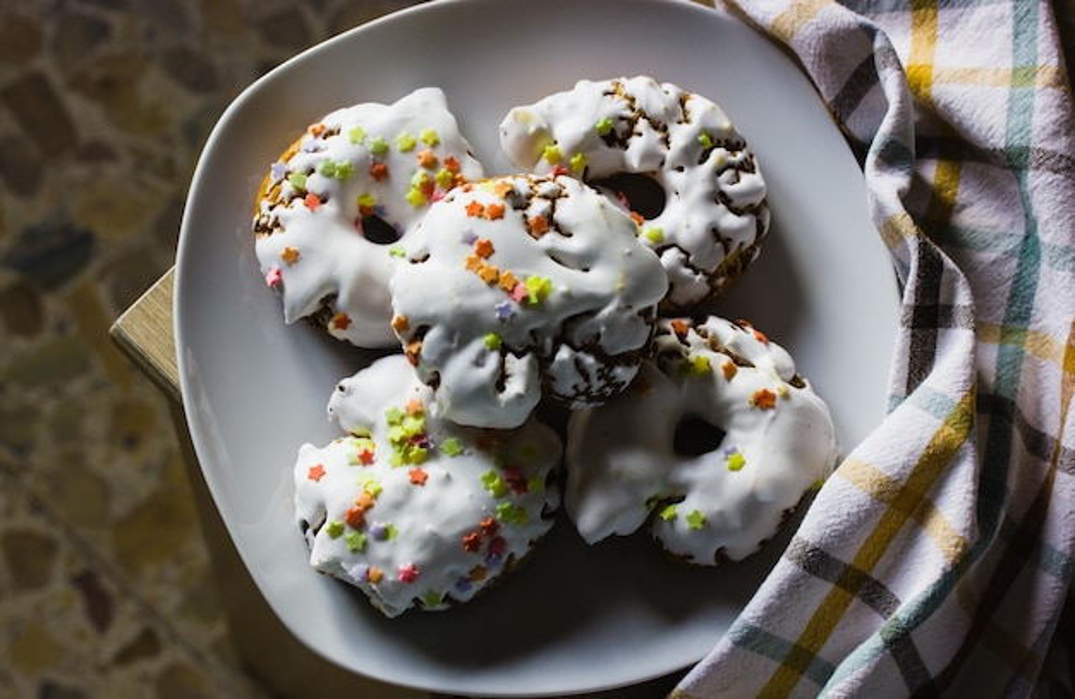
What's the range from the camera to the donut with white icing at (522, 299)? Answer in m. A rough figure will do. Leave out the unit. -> 0.56
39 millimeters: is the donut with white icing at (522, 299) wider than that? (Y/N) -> Y.
